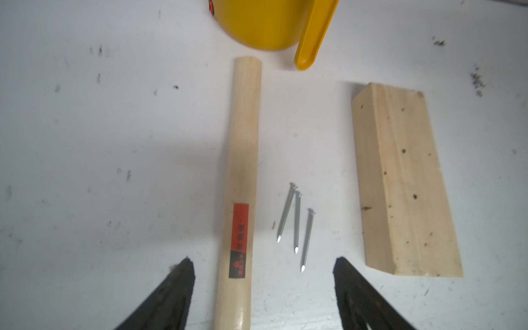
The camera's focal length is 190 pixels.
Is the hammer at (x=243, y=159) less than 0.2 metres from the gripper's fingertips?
yes

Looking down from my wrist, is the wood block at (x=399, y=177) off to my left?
no

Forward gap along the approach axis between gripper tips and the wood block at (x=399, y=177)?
approximately 10.8 centimetres

